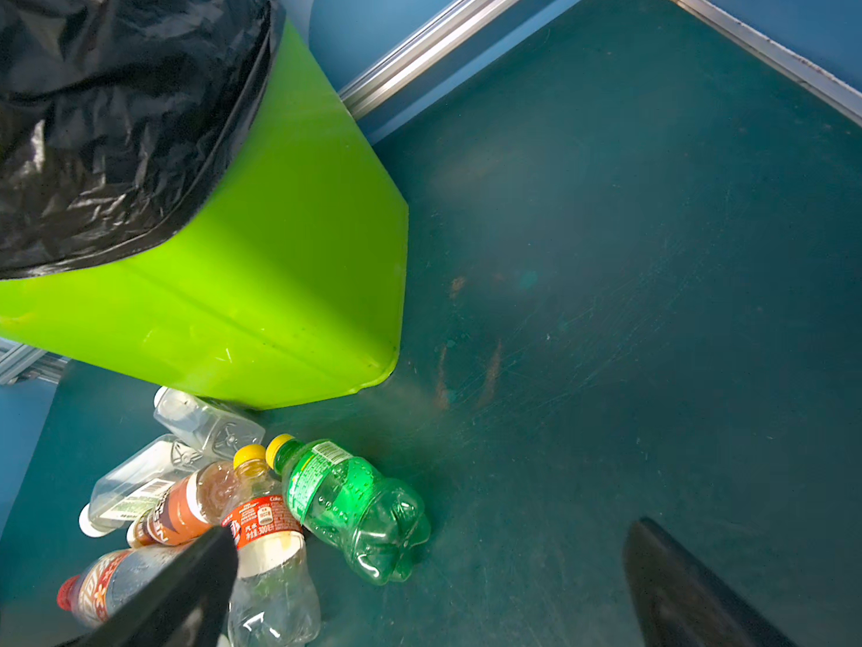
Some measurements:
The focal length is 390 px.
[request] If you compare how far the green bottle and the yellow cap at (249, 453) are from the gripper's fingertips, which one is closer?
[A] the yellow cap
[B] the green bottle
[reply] [B] the green bottle
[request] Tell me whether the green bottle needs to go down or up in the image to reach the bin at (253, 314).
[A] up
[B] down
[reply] [A] up
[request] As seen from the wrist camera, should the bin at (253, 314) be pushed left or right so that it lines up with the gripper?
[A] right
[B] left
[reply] [A] right
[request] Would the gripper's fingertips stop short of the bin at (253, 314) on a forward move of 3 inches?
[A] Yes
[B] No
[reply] [A] Yes
